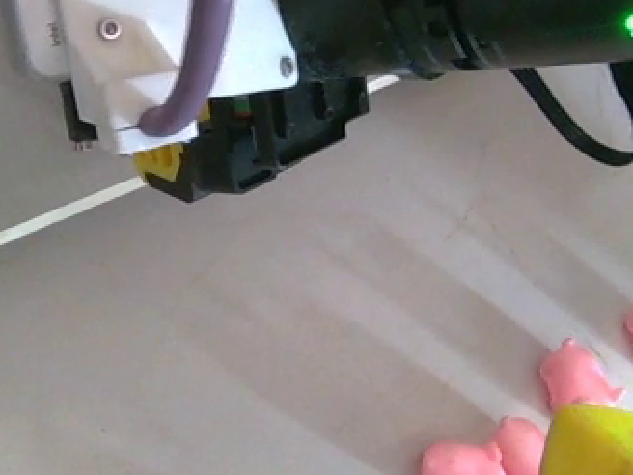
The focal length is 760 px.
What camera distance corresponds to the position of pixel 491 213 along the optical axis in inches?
19.73

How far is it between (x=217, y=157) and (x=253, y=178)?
14mm

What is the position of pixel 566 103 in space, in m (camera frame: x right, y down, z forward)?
(0.177, -0.097, 0.566)

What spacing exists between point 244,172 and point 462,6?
0.085 meters

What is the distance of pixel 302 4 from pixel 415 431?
277 millimetres

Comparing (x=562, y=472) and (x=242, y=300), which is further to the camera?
(x=242, y=300)

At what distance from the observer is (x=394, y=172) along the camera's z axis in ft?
1.599

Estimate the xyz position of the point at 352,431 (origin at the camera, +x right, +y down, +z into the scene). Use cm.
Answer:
(1.7, 9.9, 40.9)

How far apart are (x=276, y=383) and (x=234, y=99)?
0.212m

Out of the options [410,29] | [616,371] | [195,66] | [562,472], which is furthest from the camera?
[616,371]

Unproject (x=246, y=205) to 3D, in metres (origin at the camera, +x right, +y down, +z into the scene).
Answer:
(-0.041, -0.019, 0.440)

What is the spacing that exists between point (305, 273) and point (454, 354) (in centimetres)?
9.5

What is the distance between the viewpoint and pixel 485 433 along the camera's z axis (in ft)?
1.431

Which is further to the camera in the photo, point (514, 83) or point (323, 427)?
point (514, 83)

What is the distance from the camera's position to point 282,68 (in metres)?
0.219

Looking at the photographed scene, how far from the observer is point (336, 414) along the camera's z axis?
41.0 cm

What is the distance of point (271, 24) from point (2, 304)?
233mm

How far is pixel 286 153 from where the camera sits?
0.236 m

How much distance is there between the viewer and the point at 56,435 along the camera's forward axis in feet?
1.163

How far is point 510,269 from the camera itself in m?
0.488

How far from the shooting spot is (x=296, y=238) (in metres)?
0.443

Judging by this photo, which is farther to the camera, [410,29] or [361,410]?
[361,410]

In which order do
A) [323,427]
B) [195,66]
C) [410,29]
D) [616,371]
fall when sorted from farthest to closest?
[616,371] > [323,427] > [410,29] > [195,66]
